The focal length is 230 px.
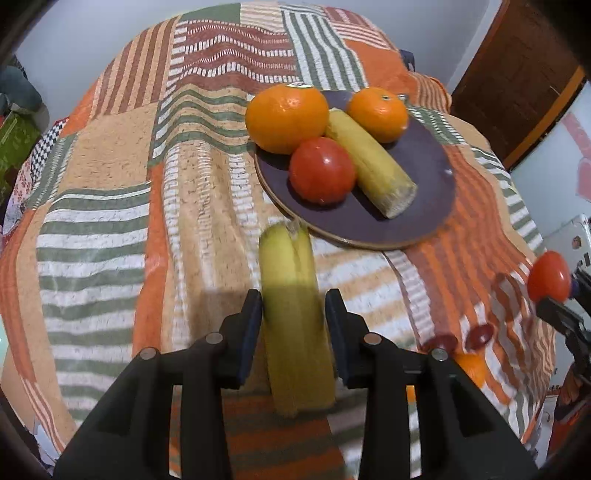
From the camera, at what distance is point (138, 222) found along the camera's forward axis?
15.6cm

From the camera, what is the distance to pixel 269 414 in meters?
0.103

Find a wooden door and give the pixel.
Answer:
[517, 81]

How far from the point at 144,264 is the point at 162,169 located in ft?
0.277

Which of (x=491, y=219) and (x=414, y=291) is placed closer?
(x=414, y=291)

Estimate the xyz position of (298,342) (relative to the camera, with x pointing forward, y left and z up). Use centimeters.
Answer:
(10.3, -0.1, -5.1)

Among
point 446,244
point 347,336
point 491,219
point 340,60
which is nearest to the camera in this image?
point 347,336

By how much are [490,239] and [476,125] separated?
2.005 metres

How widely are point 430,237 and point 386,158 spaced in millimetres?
72

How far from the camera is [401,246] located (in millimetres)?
150

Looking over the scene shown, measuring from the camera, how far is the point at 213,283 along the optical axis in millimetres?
137

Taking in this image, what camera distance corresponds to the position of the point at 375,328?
0.132 m

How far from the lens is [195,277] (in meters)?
0.136

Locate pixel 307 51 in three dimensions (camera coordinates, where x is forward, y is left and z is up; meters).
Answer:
(0.266, -0.018, 0.293)

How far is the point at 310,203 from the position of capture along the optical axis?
0.542ft

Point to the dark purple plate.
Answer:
[429, 207]

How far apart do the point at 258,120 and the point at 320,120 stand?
0.150 feet

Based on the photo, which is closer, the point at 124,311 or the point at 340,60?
the point at 124,311

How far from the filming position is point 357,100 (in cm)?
17.9

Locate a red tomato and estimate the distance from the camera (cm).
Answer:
[322, 171], 14.0 cm
